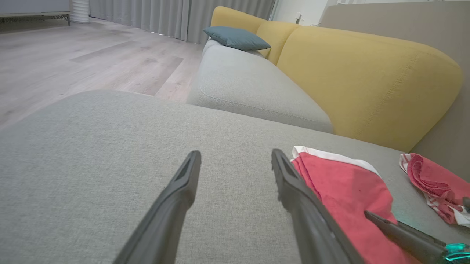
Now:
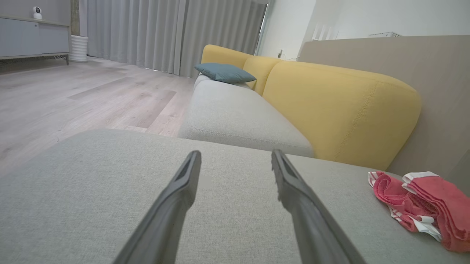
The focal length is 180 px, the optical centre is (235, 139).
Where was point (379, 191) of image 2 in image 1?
[414, 176]
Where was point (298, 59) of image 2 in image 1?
[319, 25]
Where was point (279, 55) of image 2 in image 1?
[297, 20]
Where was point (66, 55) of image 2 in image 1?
[67, 15]
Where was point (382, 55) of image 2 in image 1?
[421, 23]
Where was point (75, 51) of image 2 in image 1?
[77, 11]
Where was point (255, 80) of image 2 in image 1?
[269, 47]
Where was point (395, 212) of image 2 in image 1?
[432, 200]
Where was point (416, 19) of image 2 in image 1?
out of view
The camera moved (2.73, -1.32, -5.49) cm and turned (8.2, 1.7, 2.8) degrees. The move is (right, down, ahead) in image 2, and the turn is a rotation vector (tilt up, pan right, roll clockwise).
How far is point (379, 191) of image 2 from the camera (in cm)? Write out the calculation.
Match in image 1: (414, 176)
Lens distortion: too large to triangulate
Depth ≈ 40.7 cm
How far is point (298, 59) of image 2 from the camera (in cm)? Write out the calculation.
Match in image 1: (319, 25)
Lens distortion: small
Without the rotation = (319, 25) rotated by (-8.2, -1.7, -2.8) degrees = (302, 56)
Disparity in x = 302 − 298 = 4 px, too small to triangulate
Depth ≈ 183.4 cm
